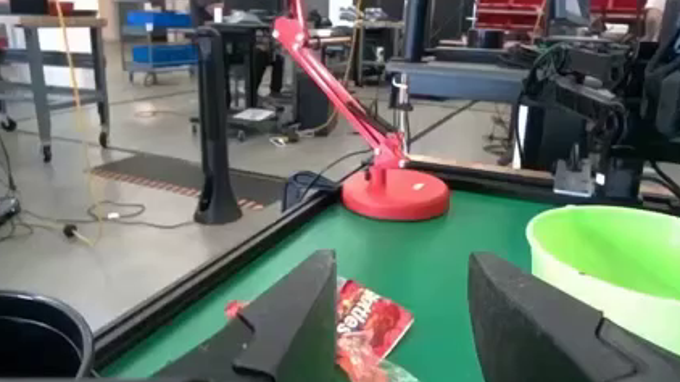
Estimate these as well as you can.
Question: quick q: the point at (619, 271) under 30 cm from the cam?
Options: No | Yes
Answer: No

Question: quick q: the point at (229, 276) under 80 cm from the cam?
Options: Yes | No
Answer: Yes

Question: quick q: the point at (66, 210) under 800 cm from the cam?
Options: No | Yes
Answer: Yes

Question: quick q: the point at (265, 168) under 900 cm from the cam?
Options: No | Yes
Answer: Yes

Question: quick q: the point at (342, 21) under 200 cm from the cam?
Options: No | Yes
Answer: No

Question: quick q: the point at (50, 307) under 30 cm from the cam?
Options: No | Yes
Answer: Yes

